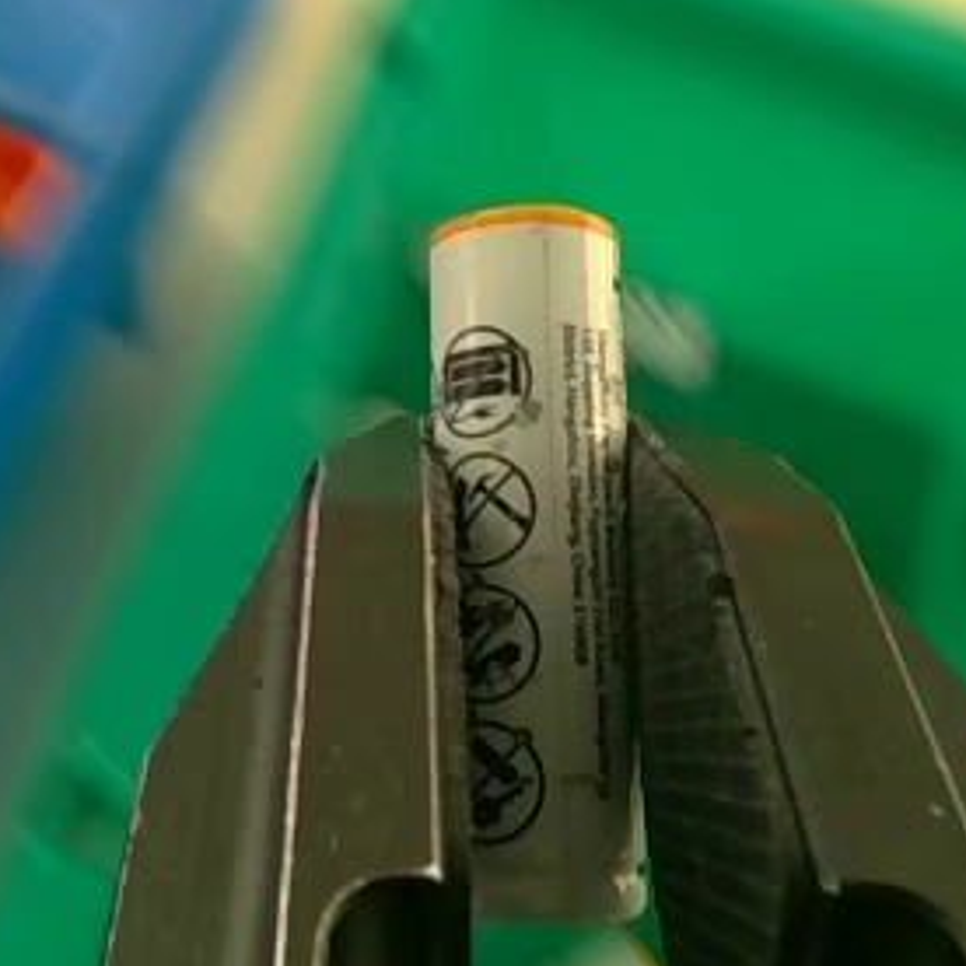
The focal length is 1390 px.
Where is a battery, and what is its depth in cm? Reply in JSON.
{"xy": [523, 558], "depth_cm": 8.8}
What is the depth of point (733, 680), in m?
0.065
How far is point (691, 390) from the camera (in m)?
0.189
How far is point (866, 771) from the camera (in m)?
0.060
